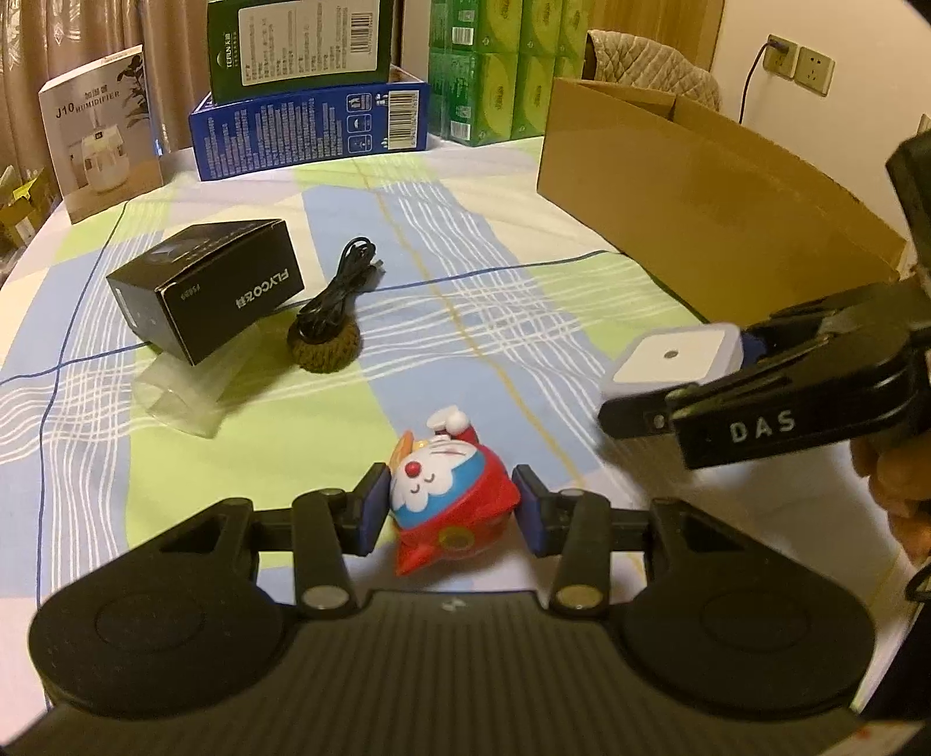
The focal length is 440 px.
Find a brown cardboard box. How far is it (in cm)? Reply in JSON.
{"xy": [728, 218], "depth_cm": 24.8}
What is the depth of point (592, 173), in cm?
34.8
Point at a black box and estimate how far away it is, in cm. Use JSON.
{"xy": [211, 279], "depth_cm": 17.9}
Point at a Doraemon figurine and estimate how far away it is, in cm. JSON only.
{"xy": [454, 494], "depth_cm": 13.0}
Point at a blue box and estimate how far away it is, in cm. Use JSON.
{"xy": [360, 119], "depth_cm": 43.3}
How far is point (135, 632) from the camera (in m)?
0.042
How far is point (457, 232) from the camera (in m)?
0.352
